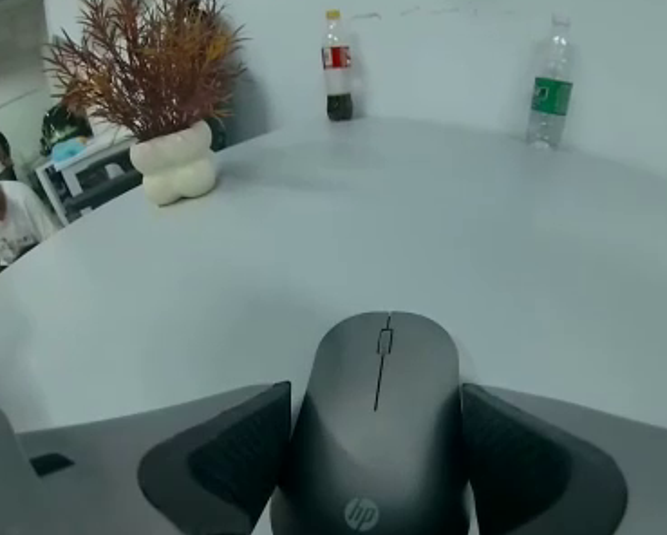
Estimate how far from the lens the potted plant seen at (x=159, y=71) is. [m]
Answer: 0.212 m
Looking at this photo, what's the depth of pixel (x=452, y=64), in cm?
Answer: 42.4 cm
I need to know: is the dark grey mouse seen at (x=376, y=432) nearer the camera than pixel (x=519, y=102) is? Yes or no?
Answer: yes
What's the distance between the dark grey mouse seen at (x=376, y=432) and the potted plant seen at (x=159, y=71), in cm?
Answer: 33.1 cm
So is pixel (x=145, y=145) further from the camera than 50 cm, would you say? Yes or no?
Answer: no
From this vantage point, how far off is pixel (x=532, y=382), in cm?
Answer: 10.1 cm
